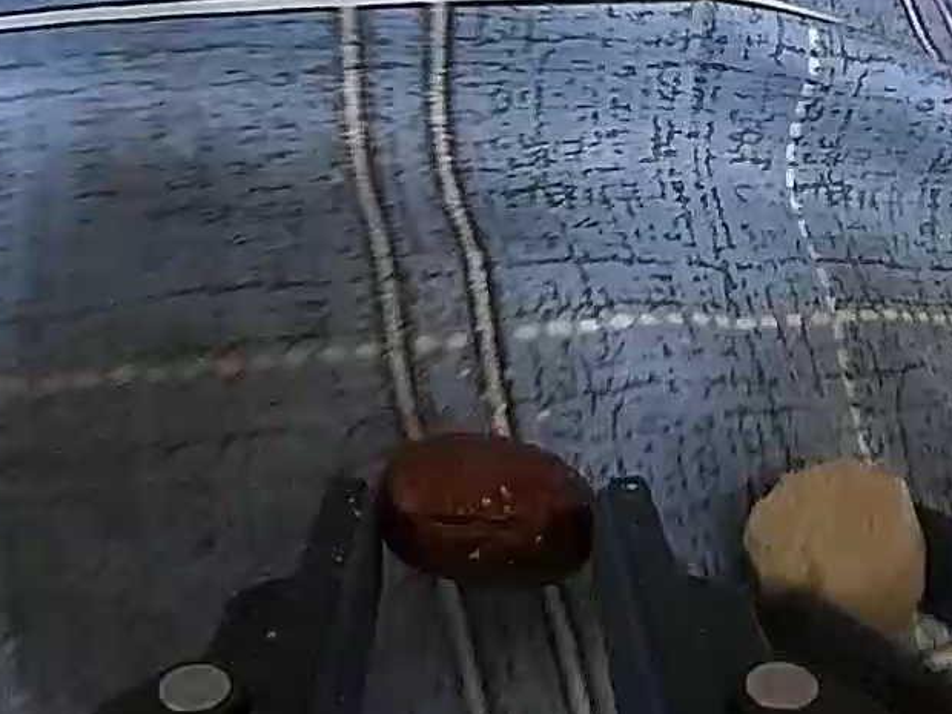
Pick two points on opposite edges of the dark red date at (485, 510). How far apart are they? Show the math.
Real span ≈ 2.0 cm
Edges: (485, 435), (485, 584)
Span in pixels = 584 − 435 = 149 px
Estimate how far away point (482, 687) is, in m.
0.133
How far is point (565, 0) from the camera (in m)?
0.158
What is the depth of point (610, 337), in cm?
16.2
